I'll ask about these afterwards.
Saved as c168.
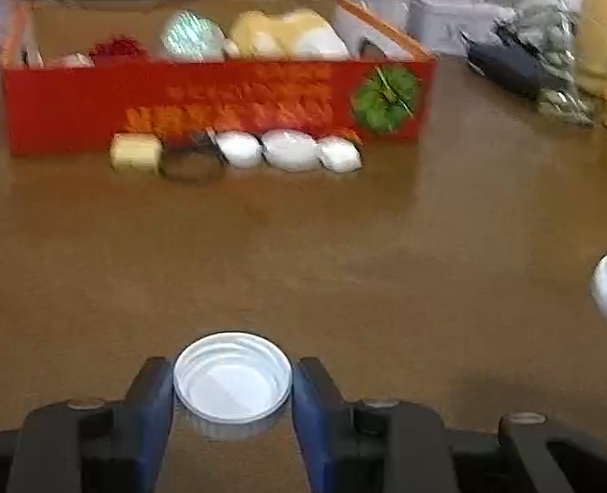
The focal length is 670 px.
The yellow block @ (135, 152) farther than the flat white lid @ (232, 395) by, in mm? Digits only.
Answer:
309
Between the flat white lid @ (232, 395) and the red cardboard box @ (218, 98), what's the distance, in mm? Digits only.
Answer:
364
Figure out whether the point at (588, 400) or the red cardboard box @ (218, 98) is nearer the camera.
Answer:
point at (588, 400)
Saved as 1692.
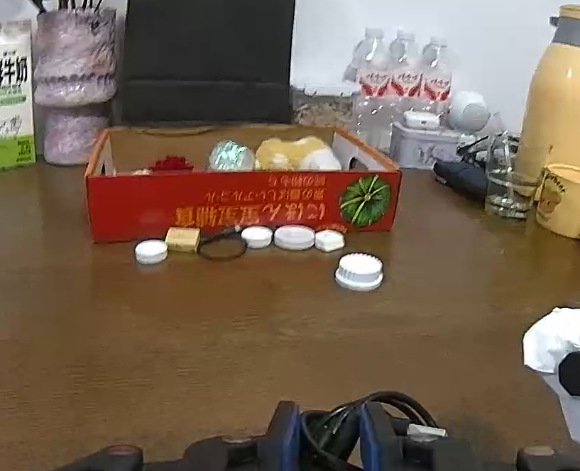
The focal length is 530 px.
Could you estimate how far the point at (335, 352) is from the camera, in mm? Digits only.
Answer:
371
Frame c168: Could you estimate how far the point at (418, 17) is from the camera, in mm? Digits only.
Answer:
800
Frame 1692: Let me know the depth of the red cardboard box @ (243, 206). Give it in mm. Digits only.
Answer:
536
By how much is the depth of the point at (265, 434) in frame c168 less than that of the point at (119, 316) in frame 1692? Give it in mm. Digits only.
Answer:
130
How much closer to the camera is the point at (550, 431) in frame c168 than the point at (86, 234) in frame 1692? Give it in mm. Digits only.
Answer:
442
